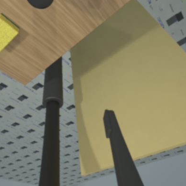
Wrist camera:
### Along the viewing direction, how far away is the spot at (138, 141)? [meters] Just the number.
0.591

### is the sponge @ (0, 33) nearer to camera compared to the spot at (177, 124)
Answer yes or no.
yes

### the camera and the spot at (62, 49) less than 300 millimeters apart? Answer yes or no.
no

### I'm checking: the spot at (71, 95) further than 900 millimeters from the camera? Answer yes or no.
yes

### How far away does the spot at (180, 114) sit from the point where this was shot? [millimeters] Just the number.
557

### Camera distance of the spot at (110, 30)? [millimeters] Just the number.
1012

